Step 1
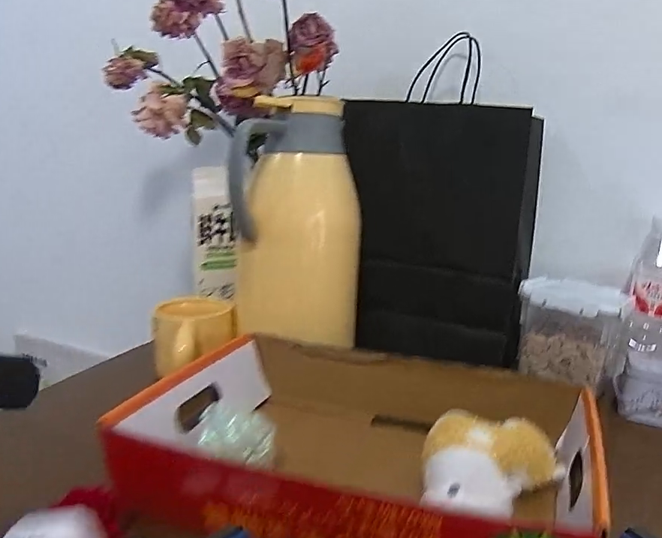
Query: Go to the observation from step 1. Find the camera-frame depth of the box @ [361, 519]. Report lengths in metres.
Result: ~0.282 meters.
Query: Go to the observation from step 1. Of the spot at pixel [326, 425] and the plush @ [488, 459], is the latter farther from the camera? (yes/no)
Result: No.
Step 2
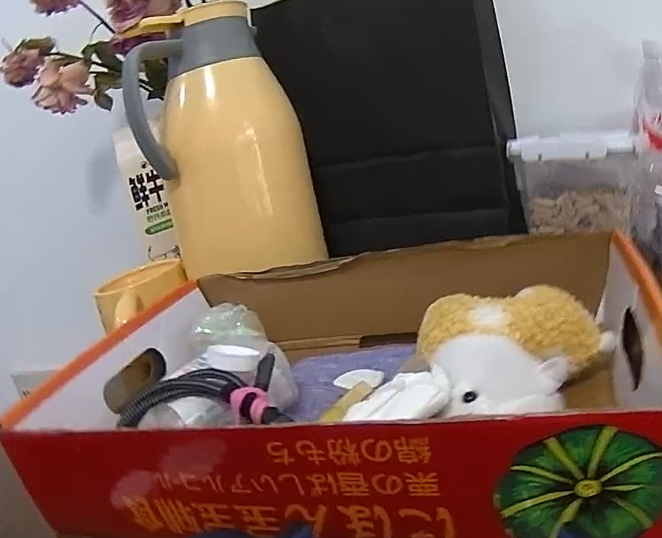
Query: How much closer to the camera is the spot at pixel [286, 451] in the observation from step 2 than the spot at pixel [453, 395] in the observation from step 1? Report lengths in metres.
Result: 0.299 meters.
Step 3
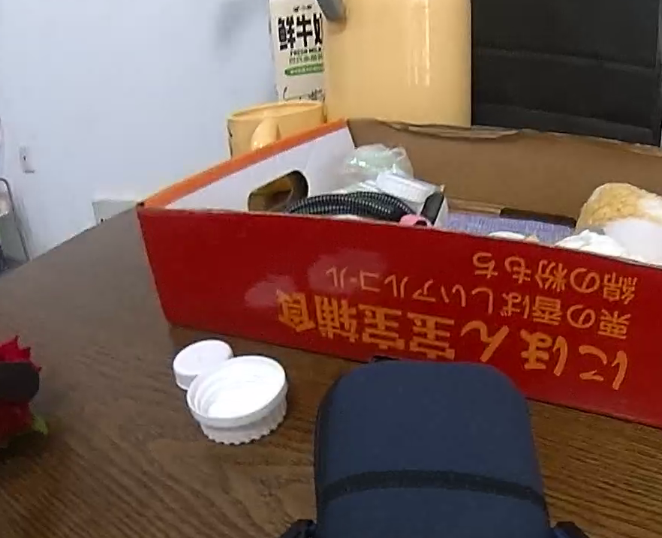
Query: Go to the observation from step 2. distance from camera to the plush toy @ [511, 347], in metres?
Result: ~0.249 meters.
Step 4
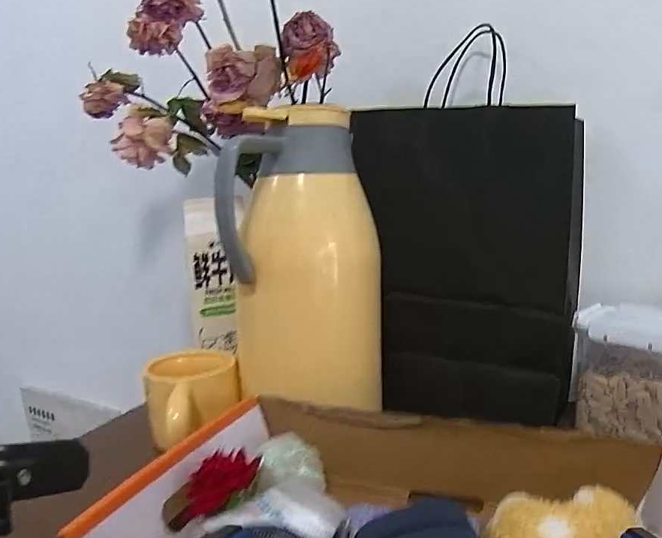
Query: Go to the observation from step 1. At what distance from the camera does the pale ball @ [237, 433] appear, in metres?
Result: ~0.391 meters.
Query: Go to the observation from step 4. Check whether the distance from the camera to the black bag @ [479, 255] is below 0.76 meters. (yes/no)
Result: Yes.
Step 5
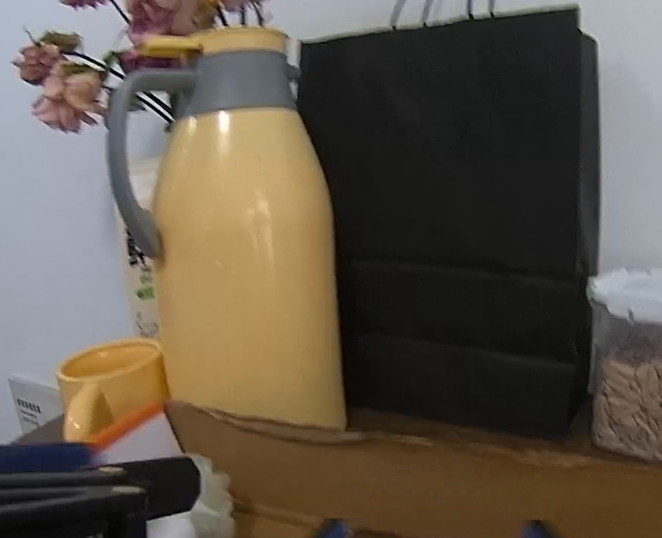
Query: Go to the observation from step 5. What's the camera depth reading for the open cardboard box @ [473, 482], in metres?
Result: ~0.253 meters.
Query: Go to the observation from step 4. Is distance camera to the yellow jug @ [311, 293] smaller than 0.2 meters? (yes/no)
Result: No.
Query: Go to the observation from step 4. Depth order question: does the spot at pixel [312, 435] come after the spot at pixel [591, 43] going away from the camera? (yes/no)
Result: No.
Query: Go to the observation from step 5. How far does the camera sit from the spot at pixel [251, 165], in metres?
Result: ~0.366 meters.
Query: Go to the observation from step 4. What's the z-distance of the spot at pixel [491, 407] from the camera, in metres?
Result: ~0.539 meters.
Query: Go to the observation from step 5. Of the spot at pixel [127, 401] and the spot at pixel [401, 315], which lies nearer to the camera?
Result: The spot at pixel [127, 401].
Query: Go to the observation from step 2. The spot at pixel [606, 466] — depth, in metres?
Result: ~0.149 meters.
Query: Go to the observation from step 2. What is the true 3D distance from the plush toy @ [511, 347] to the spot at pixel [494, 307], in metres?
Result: ~0.036 meters.
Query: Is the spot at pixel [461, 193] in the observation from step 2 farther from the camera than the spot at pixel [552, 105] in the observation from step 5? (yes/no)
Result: Yes.
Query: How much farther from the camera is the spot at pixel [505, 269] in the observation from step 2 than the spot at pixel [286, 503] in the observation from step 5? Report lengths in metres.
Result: 0.056 meters.
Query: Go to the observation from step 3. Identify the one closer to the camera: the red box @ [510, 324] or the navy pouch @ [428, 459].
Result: The navy pouch.
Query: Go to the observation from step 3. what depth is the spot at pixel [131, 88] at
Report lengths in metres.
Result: ~1.093 meters.
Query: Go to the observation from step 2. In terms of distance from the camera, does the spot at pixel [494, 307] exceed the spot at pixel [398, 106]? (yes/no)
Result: No.
